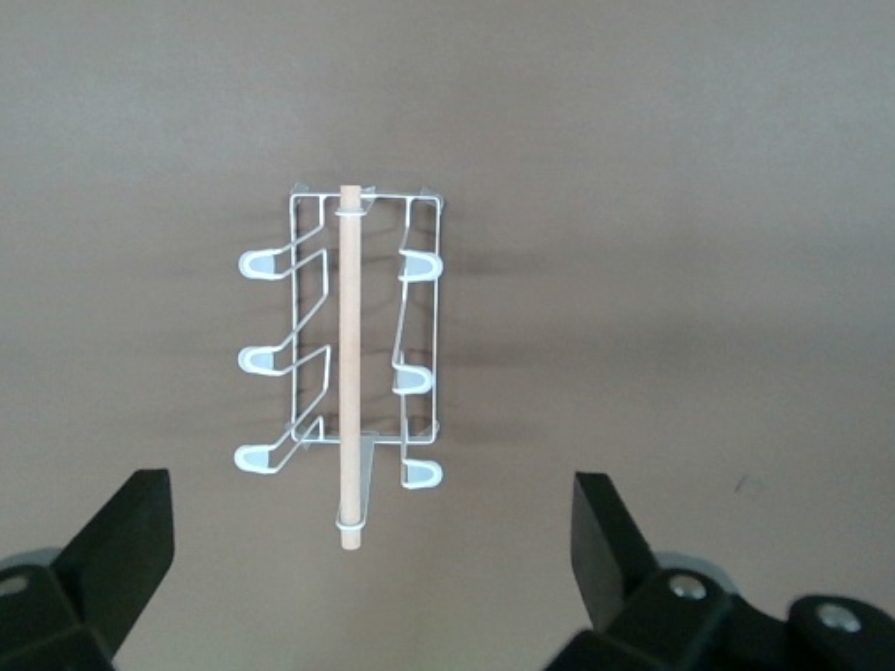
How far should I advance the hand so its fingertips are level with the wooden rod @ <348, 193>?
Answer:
The remaining forward travel before the fingers are even with the wooden rod @ <348, 193> is 283 millimeters.
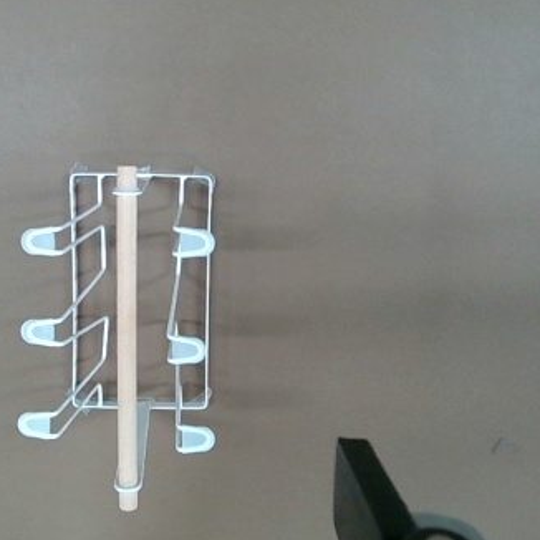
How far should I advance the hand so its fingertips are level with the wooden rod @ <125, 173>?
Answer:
The remaining forward travel before the fingers are even with the wooden rod @ <125, 173> is 276 millimeters.
